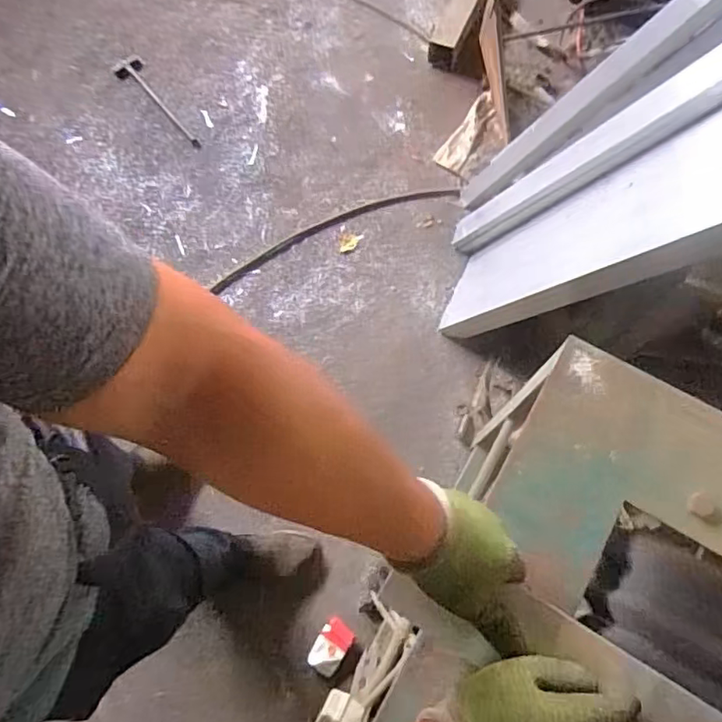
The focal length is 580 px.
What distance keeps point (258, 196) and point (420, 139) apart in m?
0.484

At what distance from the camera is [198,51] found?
1741 mm

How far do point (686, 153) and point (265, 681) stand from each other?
1333 millimetres

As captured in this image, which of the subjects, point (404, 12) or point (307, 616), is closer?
point (307, 616)

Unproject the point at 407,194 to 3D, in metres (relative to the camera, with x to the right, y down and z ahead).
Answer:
(0.132, -0.464, 1.574)

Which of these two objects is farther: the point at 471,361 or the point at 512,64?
the point at 512,64

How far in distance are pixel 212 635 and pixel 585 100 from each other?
140.0 cm

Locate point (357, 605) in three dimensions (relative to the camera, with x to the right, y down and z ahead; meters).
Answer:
(-0.005, 0.535, 1.289)

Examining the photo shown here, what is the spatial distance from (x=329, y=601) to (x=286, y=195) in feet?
3.457

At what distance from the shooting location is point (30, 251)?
10.86 inches

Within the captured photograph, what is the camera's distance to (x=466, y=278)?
56.87 inches

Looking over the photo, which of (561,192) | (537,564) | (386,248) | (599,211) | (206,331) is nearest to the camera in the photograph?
(206,331)

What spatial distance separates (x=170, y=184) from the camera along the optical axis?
1643 millimetres

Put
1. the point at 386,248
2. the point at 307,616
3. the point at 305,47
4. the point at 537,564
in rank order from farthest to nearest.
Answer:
the point at 305,47
the point at 386,248
the point at 307,616
the point at 537,564

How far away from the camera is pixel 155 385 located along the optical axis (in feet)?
1.112

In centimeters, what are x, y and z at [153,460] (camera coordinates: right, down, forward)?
(-48.3, 23.2, 140.1)

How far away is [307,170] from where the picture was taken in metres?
1.611

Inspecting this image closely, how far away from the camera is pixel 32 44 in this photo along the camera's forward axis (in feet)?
6.128

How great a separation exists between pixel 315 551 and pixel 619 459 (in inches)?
33.66

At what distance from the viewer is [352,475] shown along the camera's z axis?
1.373ft

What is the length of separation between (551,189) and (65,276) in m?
1.096

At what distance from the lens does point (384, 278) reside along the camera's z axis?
4.974ft

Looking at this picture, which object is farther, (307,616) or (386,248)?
(386,248)
